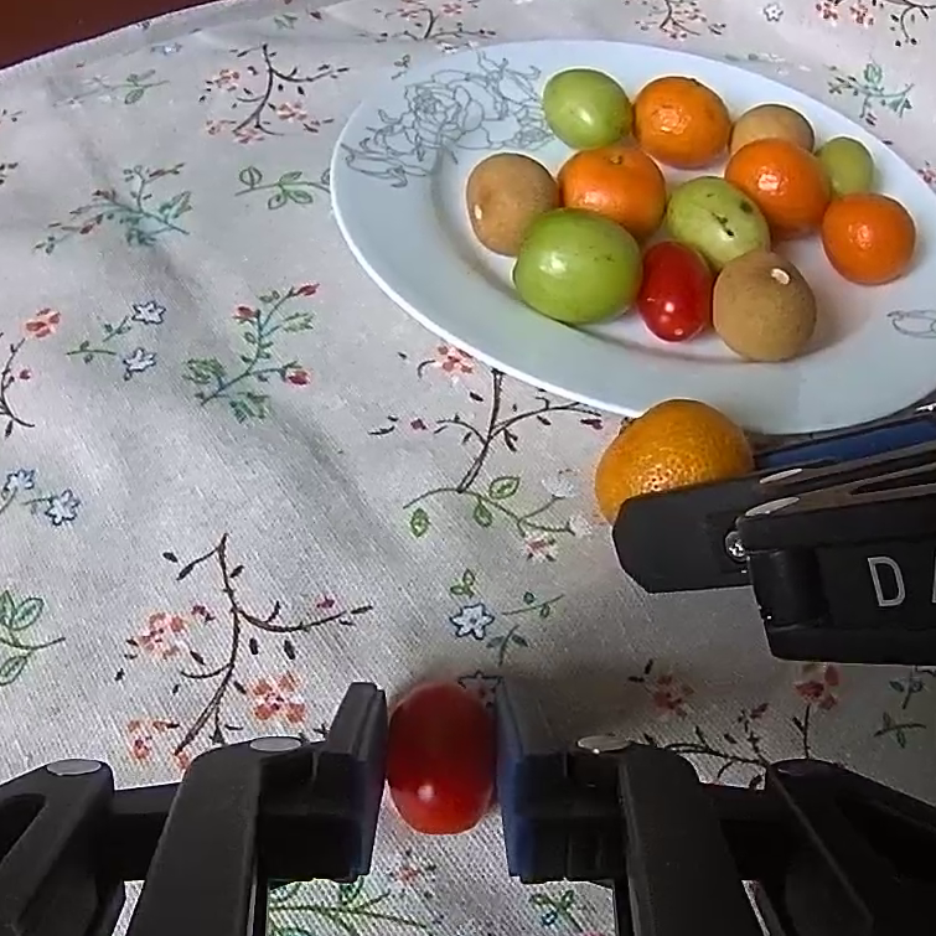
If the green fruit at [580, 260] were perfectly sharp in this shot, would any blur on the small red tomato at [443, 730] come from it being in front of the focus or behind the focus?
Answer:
in front of the focus
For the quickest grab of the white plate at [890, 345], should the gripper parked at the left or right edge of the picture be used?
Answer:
right
